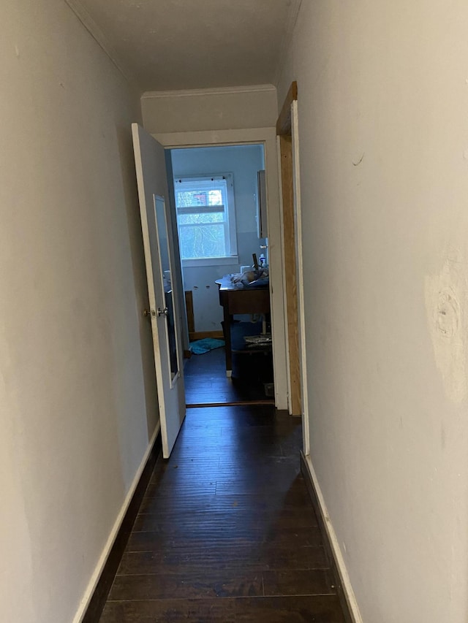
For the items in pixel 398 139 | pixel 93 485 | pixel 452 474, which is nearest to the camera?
pixel 452 474

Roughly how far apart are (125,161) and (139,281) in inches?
26.5

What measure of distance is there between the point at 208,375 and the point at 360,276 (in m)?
3.11

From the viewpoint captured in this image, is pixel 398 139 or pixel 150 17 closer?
pixel 398 139

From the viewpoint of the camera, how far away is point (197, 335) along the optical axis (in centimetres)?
554

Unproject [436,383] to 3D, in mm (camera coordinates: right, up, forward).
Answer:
(332, -118, 691)

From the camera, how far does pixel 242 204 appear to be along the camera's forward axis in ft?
17.9

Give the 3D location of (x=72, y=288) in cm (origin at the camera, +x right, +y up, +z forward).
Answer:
(-58, 8, 150)

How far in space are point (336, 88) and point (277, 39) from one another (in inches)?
46.3

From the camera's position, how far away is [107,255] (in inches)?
75.7

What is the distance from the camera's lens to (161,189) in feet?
8.93

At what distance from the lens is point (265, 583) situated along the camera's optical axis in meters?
1.64

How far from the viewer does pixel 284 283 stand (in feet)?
9.63

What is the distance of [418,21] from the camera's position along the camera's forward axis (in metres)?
0.68

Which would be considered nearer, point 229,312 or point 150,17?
point 150,17

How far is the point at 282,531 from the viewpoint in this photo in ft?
6.27

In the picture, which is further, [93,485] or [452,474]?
[93,485]

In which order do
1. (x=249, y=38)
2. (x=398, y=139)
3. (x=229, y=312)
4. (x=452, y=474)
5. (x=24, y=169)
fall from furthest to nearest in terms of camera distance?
(x=229, y=312) → (x=249, y=38) → (x=24, y=169) → (x=398, y=139) → (x=452, y=474)

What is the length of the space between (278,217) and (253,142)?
1.76 feet

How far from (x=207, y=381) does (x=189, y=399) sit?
1.43ft

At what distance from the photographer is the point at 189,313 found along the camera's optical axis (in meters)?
5.53

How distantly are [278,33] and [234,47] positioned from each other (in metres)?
0.25

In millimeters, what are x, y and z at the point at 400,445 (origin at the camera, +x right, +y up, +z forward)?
(346, -280, 875)
